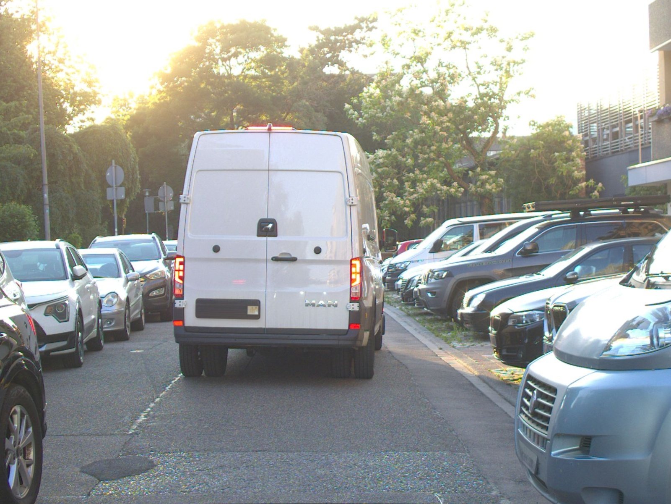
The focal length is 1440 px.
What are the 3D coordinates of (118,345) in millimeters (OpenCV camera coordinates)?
(-3155, 1340, 20836)

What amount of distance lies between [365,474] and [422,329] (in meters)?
15.5

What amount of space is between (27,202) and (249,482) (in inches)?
1545

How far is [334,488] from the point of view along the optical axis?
886 cm

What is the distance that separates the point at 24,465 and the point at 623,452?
3.18 metres

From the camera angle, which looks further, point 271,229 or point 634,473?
point 271,229

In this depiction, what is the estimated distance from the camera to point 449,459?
32.8ft

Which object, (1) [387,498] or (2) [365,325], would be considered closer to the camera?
(1) [387,498]

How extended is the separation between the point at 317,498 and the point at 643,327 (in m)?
2.73

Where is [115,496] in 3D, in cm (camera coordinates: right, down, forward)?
(-134, 148, 873)

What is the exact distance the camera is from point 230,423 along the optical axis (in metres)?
11.7

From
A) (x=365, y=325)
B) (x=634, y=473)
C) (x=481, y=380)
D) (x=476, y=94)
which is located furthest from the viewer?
(x=476, y=94)

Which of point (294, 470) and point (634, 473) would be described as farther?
point (294, 470)

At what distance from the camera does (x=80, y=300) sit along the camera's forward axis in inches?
656

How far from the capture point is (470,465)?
9.79 m

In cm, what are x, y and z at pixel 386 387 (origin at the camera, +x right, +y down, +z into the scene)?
(52, 137, 1463)

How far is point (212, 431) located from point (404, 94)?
58.5m

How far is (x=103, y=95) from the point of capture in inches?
2978

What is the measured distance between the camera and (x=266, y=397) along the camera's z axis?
13.6 meters

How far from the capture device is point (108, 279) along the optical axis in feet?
65.0

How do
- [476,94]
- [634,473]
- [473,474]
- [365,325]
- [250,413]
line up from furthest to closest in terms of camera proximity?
[476,94], [365,325], [250,413], [473,474], [634,473]

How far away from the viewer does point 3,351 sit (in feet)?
23.6

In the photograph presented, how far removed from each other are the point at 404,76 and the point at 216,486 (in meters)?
61.7
